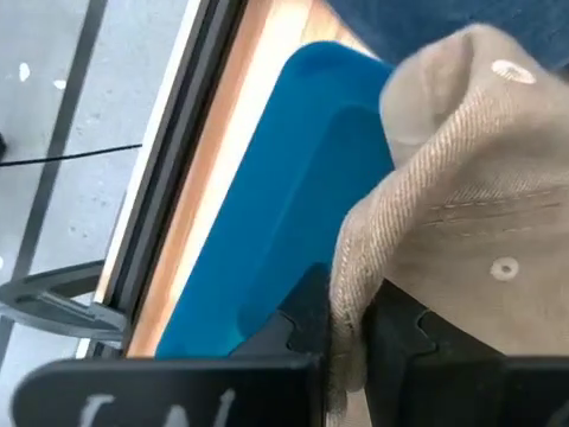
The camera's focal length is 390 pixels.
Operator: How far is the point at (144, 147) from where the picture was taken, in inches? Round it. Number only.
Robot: 10
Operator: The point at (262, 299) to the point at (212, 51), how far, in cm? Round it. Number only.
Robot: 16
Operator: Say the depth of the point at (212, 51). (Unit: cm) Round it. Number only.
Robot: 24
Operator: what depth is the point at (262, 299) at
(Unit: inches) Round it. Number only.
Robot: 10
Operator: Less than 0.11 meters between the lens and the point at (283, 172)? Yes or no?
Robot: No
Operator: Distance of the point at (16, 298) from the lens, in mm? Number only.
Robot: 268
